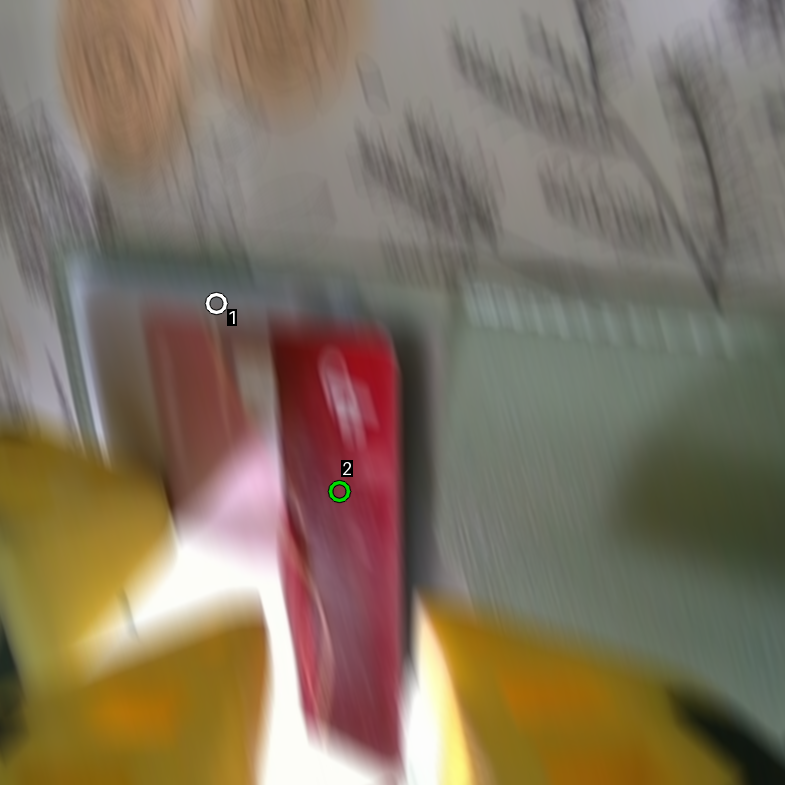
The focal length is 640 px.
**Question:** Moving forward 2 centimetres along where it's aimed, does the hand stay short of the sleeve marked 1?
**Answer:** yes

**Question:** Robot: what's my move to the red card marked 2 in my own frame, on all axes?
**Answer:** It's 0.0 centimetres to the left, 1.4 centimetres up and 1.7 centimetres forward.

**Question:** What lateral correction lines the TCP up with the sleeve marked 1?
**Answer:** Should be 2.1 centimetres to the left.

